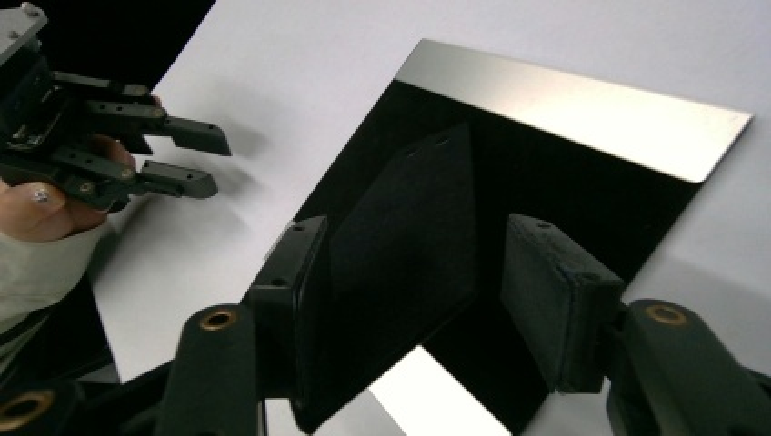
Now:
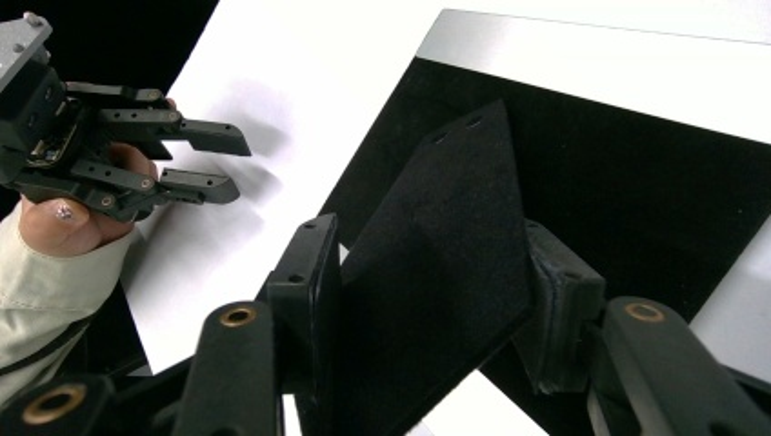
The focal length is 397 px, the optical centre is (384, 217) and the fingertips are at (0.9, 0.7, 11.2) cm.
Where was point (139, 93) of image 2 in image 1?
[125, 88]
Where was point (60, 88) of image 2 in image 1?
[49, 76]
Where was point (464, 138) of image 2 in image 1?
[432, 154]
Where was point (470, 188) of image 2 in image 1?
[434, 196]
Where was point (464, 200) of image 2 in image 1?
[429, 207]
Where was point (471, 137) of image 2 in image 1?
[439, 153]
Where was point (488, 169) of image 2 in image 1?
[451, 182]
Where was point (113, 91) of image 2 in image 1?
[100, 84]
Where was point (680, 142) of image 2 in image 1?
[608, 169]
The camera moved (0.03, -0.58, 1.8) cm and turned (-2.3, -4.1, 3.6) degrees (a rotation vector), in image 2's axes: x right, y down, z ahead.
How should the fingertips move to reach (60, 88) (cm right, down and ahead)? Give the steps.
In image 1: (49, 76)
Lens distortion: small
Corrected for the turn = (49, 76) rotated by (2.3, 4.1, -3.6) degrees = (83, 86)
Shift in x = 83 - 60 = 23 px
Pixels from centre = 83 - 384 = -301 px
Depth = (focal length * move right - pixels from centre * move ahead) / shift = (397 * 0.03 - (-301) * 1.8) / 23 = (11.91 - (-541.8)) / 23 = 553.71 / 23 = 24.1 cm
Right of the camera ~ -19.9 cm
Down from the camera ~ -8.0 cm
From the fingertips = (right, down, depth) - fingertips = (-19.9, -8.0, 24.1) - (0.9, 0.7, 11.2) = (-20.8, -8.7, 12.9) cm
Would the fingertips close on that exact spot? no
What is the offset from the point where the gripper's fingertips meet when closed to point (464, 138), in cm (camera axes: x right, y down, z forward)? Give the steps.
In image 1: (432, 154)
Lens distortion: small
Corrected for the turn = (432, 154) rotated by (2.3, 4.1, -3.6) degrees = (457, 133)
Shift in x = 457 - 464 = -7 px, too small to triangulate
Depth ~ 15.7 cm
Right of the camera = (x - centre x) * depth / focal length = (464 - 384) * 15.7 / 397 = 3.2 cm
Down from the camera = (y - centre y) * depth / focal length = (138 - 217) * 15.7 / 397 = -3.1 cm
From the fingertips = (right, down, depth) - fingertips = (3.2, -3.1, 15.7) - (0.9, 0.7, 11.2) = (2.3, -3.8, 4.5) cm
Would the fingertips close on that exact spot? no
